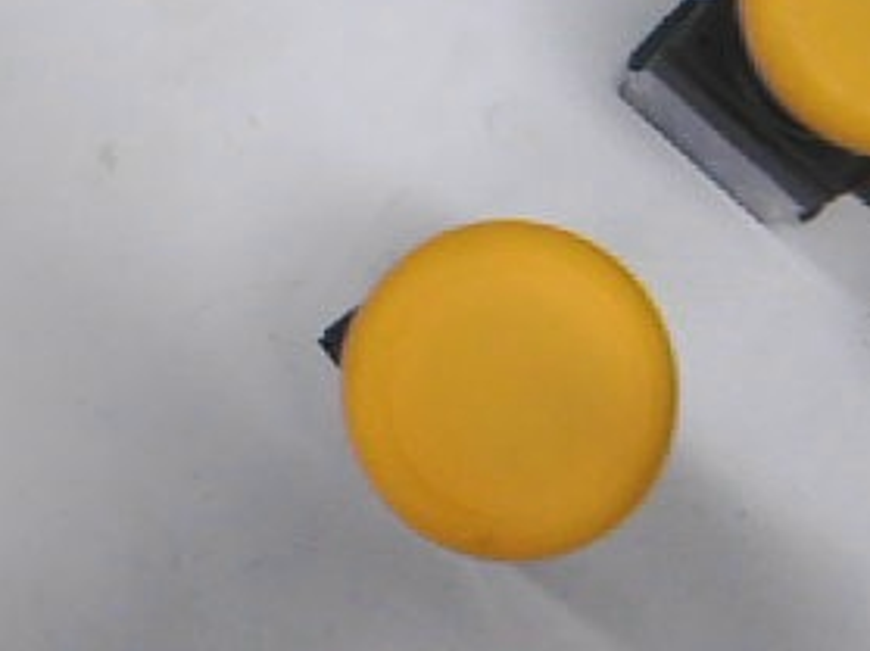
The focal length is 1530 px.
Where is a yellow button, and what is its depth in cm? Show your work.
Pixel: (506, 356)
Edge pixels: (509, 222), (509, 559)
Span in the image = 559 - 222 = 337 px
Actual span ≈ 3.8 cm
Depth = focal length · actual span / span in the image = 1530 · 3.8 / 337 = 17.3 cm
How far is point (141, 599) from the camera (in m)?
0.241
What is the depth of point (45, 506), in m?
0.241
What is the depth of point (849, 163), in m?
0.210
